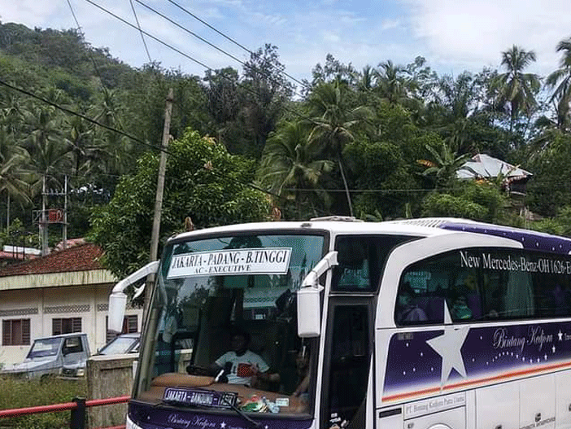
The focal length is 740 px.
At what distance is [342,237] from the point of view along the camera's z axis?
6.16m

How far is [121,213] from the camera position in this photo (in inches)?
843

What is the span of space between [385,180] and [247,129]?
15.0m

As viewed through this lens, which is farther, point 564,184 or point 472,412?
point 564,184

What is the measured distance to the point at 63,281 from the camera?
2958 cm

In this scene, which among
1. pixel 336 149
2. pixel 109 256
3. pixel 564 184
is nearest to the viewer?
pixel 109 256

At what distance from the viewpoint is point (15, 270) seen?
3279 cm

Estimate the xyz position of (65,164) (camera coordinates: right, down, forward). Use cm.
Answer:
(-1887, -419, 6666)

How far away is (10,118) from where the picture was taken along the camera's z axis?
74.9 meters

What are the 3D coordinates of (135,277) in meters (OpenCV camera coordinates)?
(-1.41, 0.60, 7.17)

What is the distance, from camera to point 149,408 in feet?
20.6

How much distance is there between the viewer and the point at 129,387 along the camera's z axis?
13.0 metres

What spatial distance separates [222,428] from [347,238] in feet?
6.04

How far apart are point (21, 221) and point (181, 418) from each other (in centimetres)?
7102

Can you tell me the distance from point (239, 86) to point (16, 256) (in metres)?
19.7

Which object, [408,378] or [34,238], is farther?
[34,238]

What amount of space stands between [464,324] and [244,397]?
273cm

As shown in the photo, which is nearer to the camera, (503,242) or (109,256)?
(503,242)

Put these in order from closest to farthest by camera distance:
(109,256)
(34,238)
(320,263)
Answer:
(320,263), (109,256), (34,238)

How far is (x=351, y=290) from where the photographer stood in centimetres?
616

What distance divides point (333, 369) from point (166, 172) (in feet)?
52.3

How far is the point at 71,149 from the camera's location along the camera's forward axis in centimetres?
6562

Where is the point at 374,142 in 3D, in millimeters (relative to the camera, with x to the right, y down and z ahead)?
(5142, -4107, 42484)
